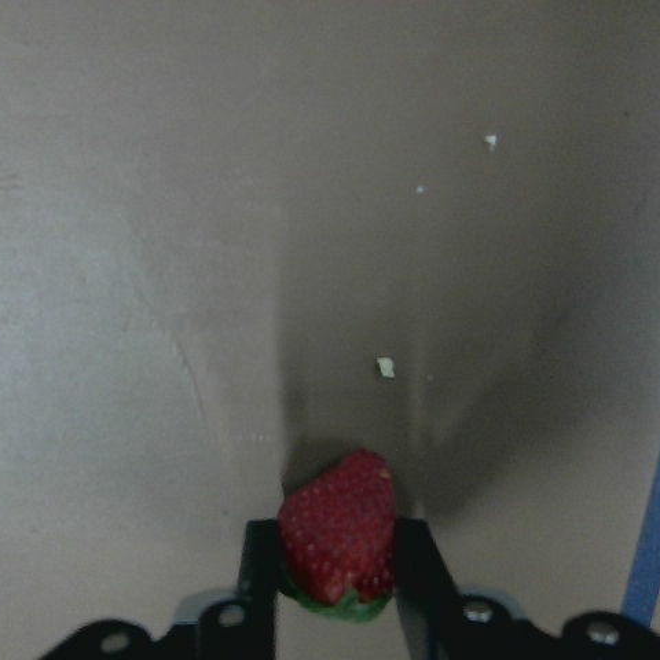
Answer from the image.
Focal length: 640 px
Operator: In the real world, how wide is the strawberry, in centimetres?
Robot: 2.6
Operator: The strawberry is how far from the camera, in centimetres?
Robot: 14.2
